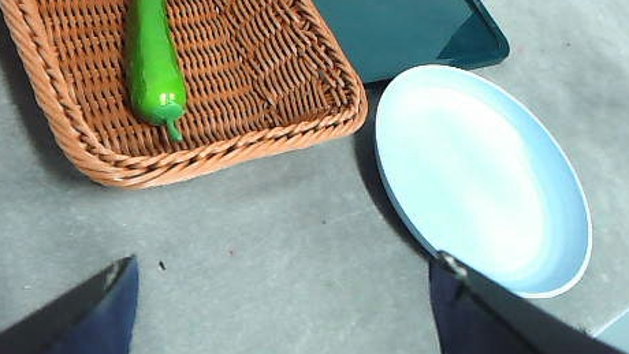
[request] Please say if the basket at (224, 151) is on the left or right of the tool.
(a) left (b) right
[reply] (a)
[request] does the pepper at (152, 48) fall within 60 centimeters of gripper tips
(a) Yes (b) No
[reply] (a)
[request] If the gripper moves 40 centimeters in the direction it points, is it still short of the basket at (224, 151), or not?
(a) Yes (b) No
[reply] (b)
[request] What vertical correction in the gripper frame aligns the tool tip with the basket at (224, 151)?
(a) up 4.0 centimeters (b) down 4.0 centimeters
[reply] (b)
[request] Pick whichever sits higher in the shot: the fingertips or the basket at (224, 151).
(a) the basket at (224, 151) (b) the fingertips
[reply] (a)
